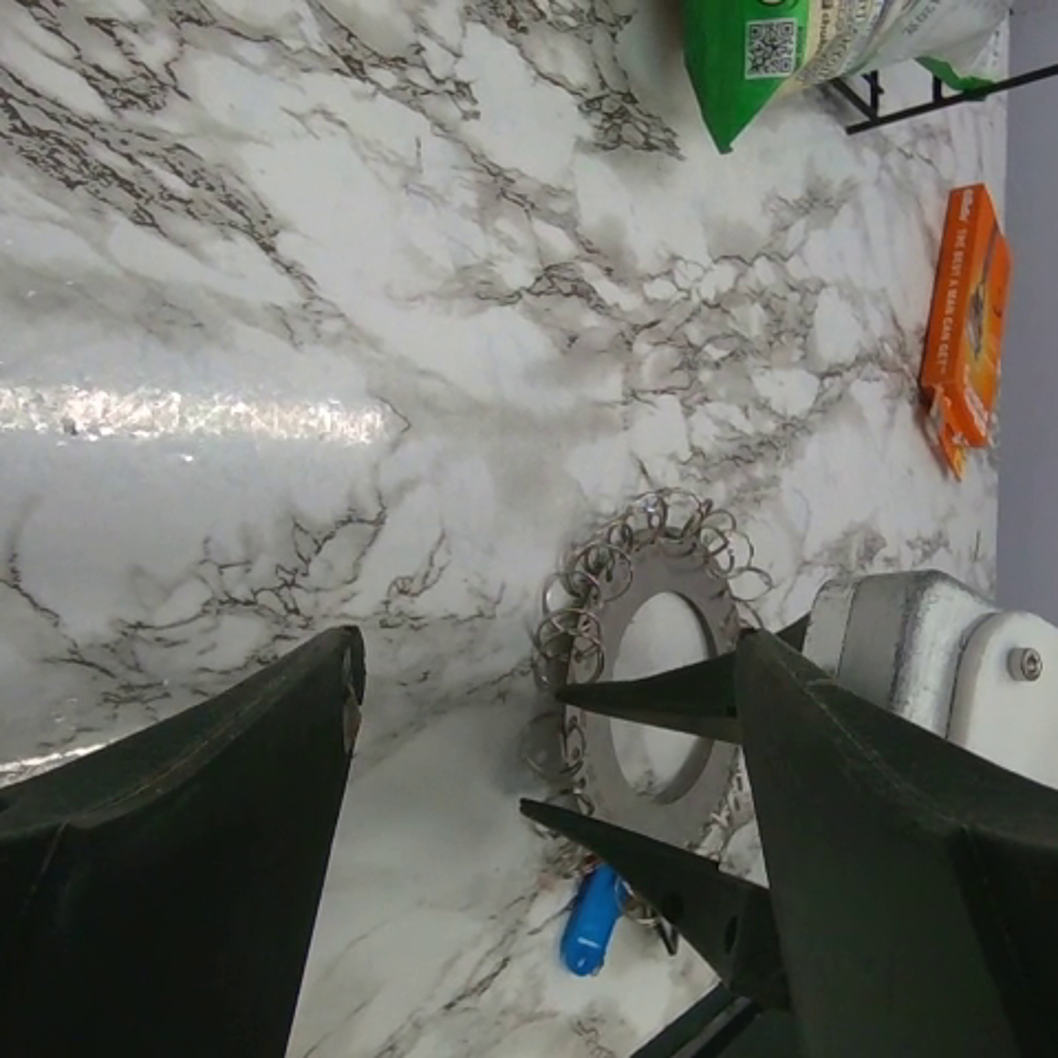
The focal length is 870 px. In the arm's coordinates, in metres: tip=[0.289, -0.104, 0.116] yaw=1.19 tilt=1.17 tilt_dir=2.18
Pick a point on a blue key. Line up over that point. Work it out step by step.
Blue key: pixel (589, 915)
Where the gripper would land: (230, 617)
Gap right in the image ≈ 0.140 m
Gap up in the image ≈ -0.121 m
Image right, in the arm's axes = (cos(yaw), sin(yaw)) = (cos(1.19), sin(1.19)) = (0.372, 0.928)
Image up, in the arm's axes = (-sin(yaw), cos(yaw)) = (-0.928, 0.372)
Move = gap right × image right + gap up × image up = 0.140 × (0.372, 0.928) + (-0.121) × (-0.928, 0.372) = (0.164, 0.085) m
New position = tip + move = (0.289, -0.104) + (0.164, 0.085) = (0.453, -0.019) m
Length of the move = √(0.164² + 0.085²) = 0.185 m
Lined up before the move (within 0.02 m)? 0.185 ≥ 0.02, so no
